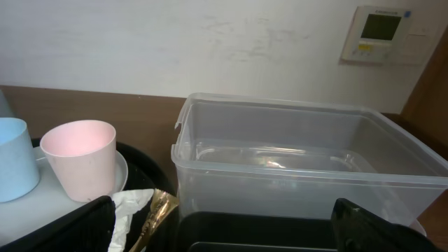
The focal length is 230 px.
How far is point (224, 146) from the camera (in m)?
0.422
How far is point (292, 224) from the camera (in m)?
0.263
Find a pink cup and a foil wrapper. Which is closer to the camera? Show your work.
Pink cup: at (78, 143), depth ≈ 29.2 cm
Foil wrapper: at (165, 202), depth ≈ 24.5 cm
Comparison: 24.5 < 29.2
Closer to the camera: foil wrapper
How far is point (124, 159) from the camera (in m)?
0.333
